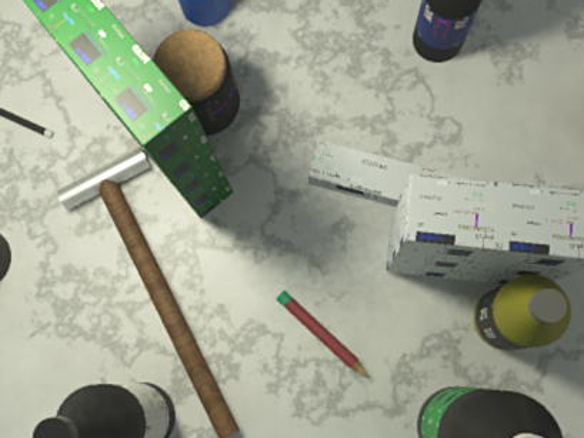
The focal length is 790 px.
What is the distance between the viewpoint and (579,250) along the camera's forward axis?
67.8 centimetres

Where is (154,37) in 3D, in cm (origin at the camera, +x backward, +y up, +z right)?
(-96.1, 22.3, -16.8)

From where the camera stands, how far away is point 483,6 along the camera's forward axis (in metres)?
0.951

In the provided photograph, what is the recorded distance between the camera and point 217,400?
851 millimetres

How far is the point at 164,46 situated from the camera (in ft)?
2.693

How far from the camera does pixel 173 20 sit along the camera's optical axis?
96.4cm

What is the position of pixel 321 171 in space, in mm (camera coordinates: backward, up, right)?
(-882, 53, 33)

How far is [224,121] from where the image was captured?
90.7 cm

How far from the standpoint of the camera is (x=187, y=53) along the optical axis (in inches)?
32.21

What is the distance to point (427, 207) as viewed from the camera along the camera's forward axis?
690 mm

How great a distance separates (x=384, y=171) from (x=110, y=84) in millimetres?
357

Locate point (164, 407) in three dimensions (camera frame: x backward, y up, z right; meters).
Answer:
(-0.823, -0.199, -0.134)

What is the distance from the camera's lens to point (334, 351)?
34.13 inches

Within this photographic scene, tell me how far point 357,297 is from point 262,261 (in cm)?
11.6
